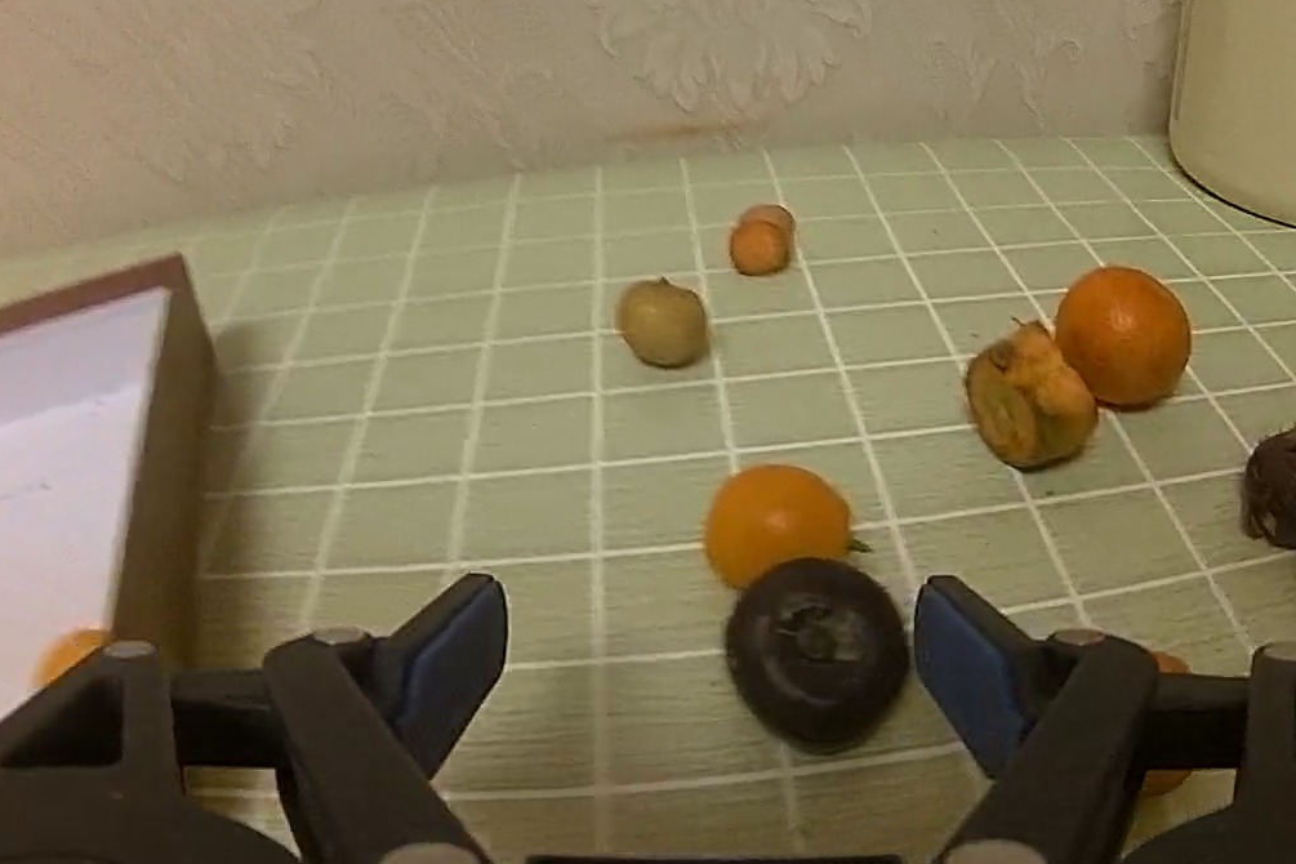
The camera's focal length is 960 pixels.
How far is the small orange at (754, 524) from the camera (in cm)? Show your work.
Actual size ≈ 3.3 cm
Edges: (703, 539), (846, 499)
Apparent size = √((846 - 703)² + (539 - 499)²) = 148 px
Distance from the camera = focal length × actual size / apparent size = 960 × 3.3 / 148 = 21.4 cm
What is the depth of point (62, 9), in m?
0.37
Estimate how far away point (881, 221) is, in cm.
37.6
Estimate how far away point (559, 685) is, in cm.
20.1
